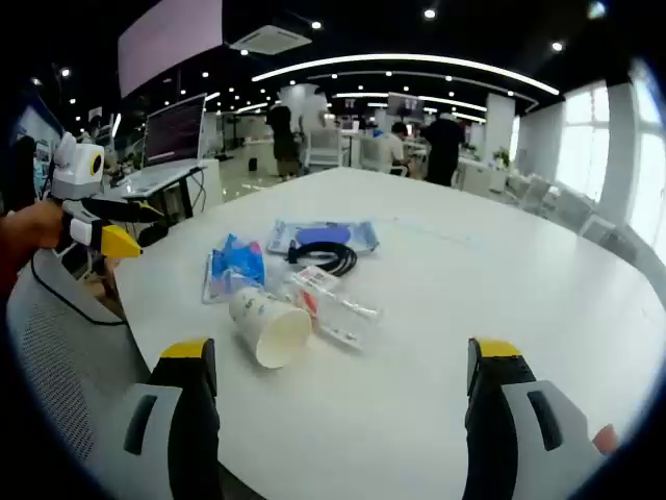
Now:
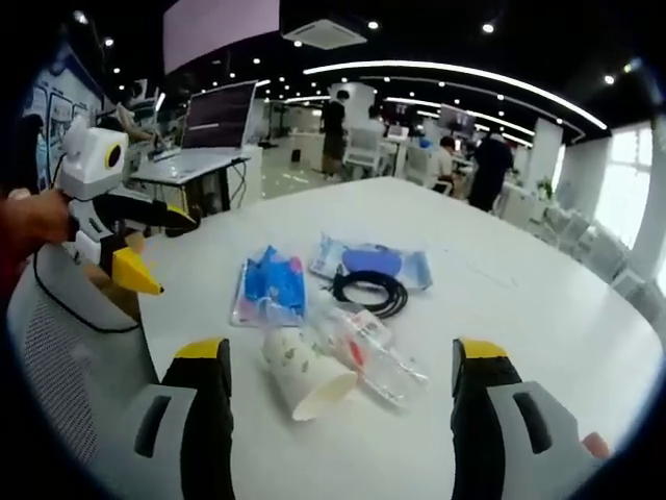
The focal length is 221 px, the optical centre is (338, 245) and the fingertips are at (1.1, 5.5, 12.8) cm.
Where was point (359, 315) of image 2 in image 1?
[307, 269]
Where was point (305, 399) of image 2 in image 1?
[262, 334]
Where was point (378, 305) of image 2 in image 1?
[328, 265]
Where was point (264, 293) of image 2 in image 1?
[228, 268]
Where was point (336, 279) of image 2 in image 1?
[290, 252]
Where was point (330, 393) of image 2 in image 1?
[287, 332]
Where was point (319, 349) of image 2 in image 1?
[274, 298]
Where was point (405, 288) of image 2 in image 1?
[354, 251]
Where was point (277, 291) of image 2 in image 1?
[240, 269]
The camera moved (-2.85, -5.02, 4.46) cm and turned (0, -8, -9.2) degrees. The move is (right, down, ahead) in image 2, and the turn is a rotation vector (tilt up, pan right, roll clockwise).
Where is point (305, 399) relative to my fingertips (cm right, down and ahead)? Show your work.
Same point in image 1: (262, 334)
Lens distortion: too large to triangulate
Estimated depth ≈ 14.2 cm
Right of the camera ≈ -2.6 cm
Down from the camera ≈ 12.2 cm
From the fingertips = (right, down, depth) - fingertips = (-2.6, 12.2, 14.2) - (1.1, 5.5, 12.8) = (-3.7, 6.7, 1.4) cm
Between the fingers? no
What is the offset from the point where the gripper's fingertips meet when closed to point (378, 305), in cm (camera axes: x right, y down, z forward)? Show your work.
Same point in image 1: (328, 265)
Lens distortion: too large to triangulate
Estimated depth ≈ 29.4 cm
Right of the camera ≈ 5.5 cm
Down from the camera ≈ 8.3 cm
From the fingertips = (right, down, depth) - fingertips = (5.5, 8.3, 29.4) - (1.1, 5.5, 12.8) = (4.4, 2.8, 16.6) cm
Between the fingers? no
